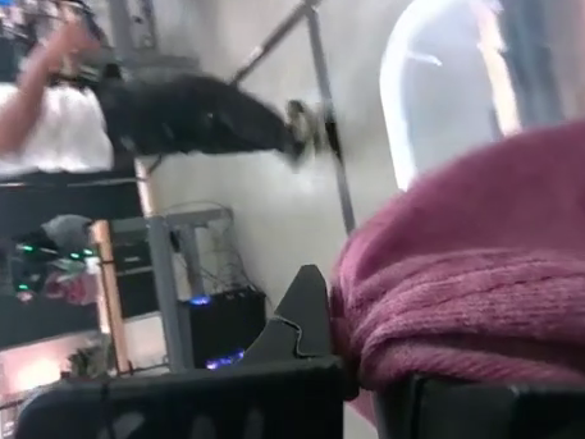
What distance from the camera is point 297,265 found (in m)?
2.132

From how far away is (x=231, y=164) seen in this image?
2.765m

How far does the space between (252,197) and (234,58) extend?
0.909 metres

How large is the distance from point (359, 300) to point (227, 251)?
9.112 ft

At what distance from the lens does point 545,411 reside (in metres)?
0.035

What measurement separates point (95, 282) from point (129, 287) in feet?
0.671

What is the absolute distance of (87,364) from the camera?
2765 mm

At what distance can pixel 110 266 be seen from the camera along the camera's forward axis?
248.0cm

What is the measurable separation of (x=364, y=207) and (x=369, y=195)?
0.207 feet

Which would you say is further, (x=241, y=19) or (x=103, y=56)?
(x=103, y=56)

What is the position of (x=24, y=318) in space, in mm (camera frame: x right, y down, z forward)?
(-2228, 826, 3636)

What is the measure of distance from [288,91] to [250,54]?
486 millimetres

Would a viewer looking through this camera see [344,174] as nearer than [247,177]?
Yes

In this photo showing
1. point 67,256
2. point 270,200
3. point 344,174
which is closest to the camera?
point 344,174

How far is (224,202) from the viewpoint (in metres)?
2.861

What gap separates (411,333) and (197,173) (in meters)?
3.289

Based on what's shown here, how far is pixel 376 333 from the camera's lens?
7.1cm

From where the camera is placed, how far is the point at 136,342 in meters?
2.662

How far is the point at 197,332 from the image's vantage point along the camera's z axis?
2190mm

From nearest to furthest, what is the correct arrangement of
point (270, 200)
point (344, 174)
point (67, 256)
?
point (344, 174), point (270, 200), point (67, 256)

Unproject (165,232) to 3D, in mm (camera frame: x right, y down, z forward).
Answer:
(-758, 78, 2574)

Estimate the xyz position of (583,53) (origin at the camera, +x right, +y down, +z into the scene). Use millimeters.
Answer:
(177, -102, 237)
